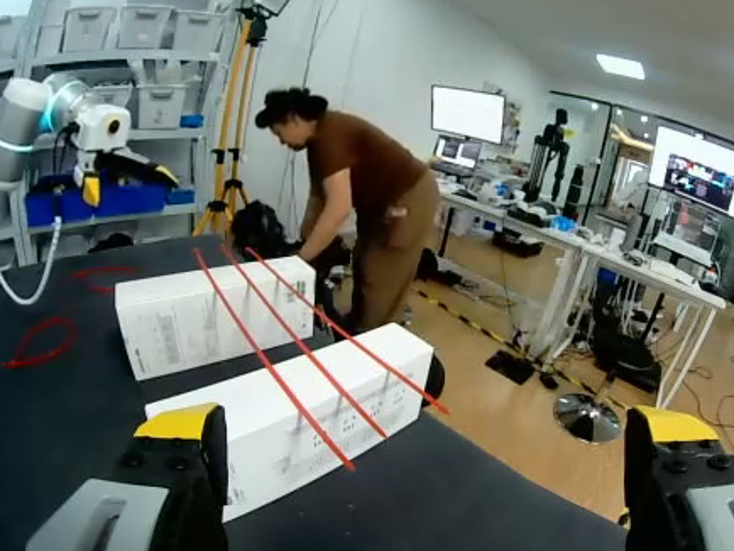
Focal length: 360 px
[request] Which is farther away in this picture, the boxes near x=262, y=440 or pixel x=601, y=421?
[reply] pixel x=601, y=421
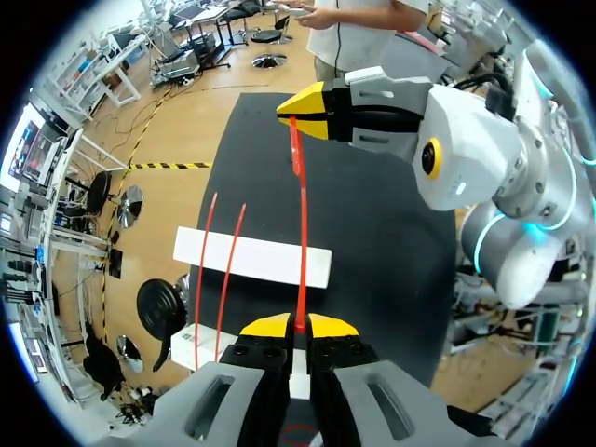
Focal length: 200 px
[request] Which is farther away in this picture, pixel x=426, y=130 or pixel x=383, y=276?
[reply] pixel x=383, y=276
